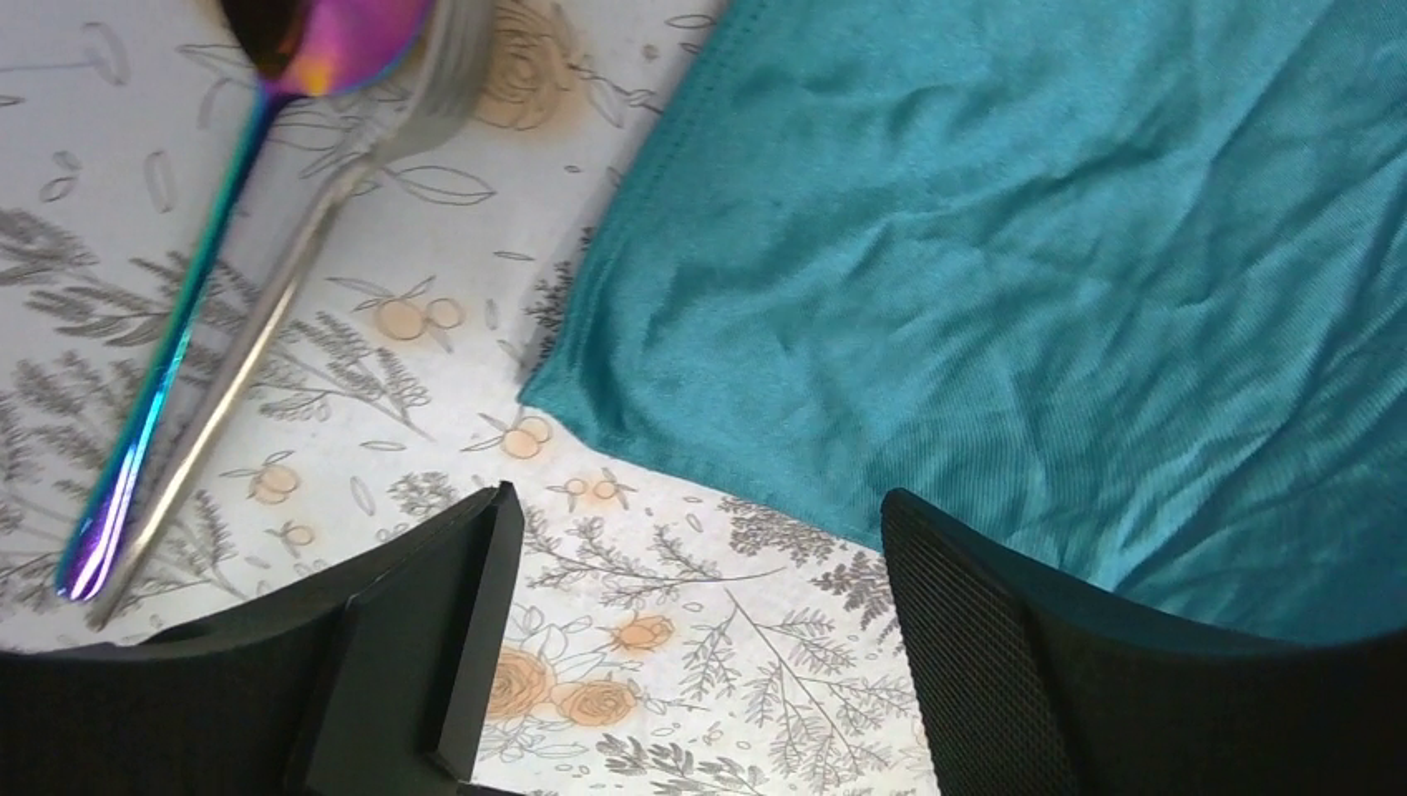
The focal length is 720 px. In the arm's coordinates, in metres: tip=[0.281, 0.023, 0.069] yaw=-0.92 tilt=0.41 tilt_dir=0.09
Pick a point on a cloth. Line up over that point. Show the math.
Cloth: at (994, 272)
Where the gripper would land: (651, 366)
Offset right in the picture ≈ 0.102 m
Offset up in the picture ≈ 0.020 m
Picture right, in the arm's axes = (cos(yaw), sin(yaw)) = (cos(-0.92), sin(-0.92)) = (0.606, -0.796)
Picture up, in the arm's axes = (-sin(yaw), cos(yaw)) = (0.796, 0.606)
Move = offset right × picture right + offset up × picture up = 0.102 × (0.606, -0.796) + 0.020 × (0.796, 0.606) = (0.078, -0.069) m
New position = tip + move = (0.281, 0.023) + (0.078, -0.069) = (0.359, -0.046) m
Distance to move = √(0.078² + (-0.069)²) = 0.104 m
Lined up before moving (within 0.02 m)? 0.104 ≥ 0.02, so no
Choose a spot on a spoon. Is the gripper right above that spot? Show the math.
Spoon: at (324, 45)
Where the gripper would land: (651, 366)
Offset right in the picture ≈ -0.062 m
Offset up in the picture ≈ 0.082 m
Picture right, in the arm's axes = (cos(yaw), sin(yaw)) = (cos(-0.92), sin(-0.92)) = (0.606, -0.796)
Picture up, in the arm's axes = (-sin(yaw), cos(yaw)) = (0.796, 0.606)
Move = offset right × picture right + offset up × picture up = -0.062 × (0.606, -0.796) + 0.082 × (0.796, 0.606) = (0.028, 0.099) m
New position = tip + move = (0.281, 0.023) + (0.028, 0.099) = (0.309, 0.122) m
Distance to move = √(0.028² + 0.099²) = 0.103 m
Lined up (within 0.02 m)? 0.103 ≥ 0.02, so no
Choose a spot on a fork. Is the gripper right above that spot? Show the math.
Fork: at (432, 123)
Where the gripper would land: (651, 366)
Offset right in the picture ≈ -0.045 m
Offset up in the picture ≈ 0.068 m
Picture right, in the arm's axes = (cos(yaw), sin(yaw)) = (cos(-0.92), sin(-0.92)) = (0.606, -0.796)
Picture up, in the arm's axes = (-sin(yaw), cos(yaw)) = (0.796, 0.606)
Move = offset right × picture right + offset up × picture up = -0.045 × (0.606, -0.796) + 0.068 × (0.796, 0.606) = (0.027, 0.077) m
New position = tip + move = (0.281, 0.023) + (0.027, 0.077) = (0.308, 0.100) m
Distance to move = √(0.027² + 0.077²) = 0.082 m
Lined up (within 0.02 m)? 0.082 ≥ 0.02, so no
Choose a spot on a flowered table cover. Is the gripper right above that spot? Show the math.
Flowered table cover: at (705, 672)
Where the gripper would land: (651, 366)
Offset right in the picture ≈ 0.017 m
Offset up in the picture ≈ -0.135 m
Picture right, in the arm's axes = (cos(yaw), sin(yaw)) = (cos(-0.92), sin(-0.92)) = (0.606, -0.796)
Picture up, in the arm's axes = (-sin(yaw), cos(yaw)) = (0.796, 0.606)
Move = offset right × picture right + offset up × picture up = 0.017 × (0.606, -0.796) + (-0.135) × (0.796, 0.606) = (-0.097, -0.095) m
New position = tip + move = (0.281, 0.023) + (-0.097, -0.095) = (0.184, -0.072) m
Distance to move = √((-0.097)² + (-0.095)²) = 0.136 m
Lined up (within 0.02 m)? 0.136 ≥ 0.02, so no
